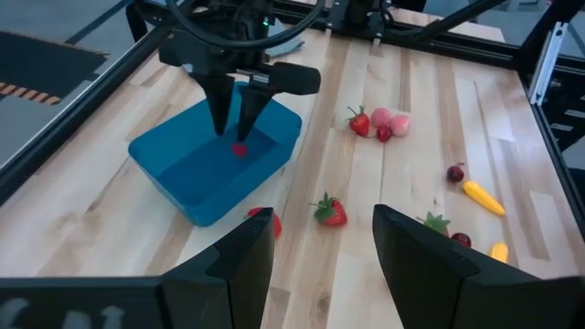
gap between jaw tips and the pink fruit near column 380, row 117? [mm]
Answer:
397 millimetres
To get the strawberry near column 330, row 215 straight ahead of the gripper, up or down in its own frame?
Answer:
down
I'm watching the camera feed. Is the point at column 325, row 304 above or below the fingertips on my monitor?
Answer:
below
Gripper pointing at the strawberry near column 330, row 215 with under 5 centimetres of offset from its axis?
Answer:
nope
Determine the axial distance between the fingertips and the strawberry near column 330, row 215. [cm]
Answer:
21.8 centimetres
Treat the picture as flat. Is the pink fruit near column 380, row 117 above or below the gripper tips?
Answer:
above
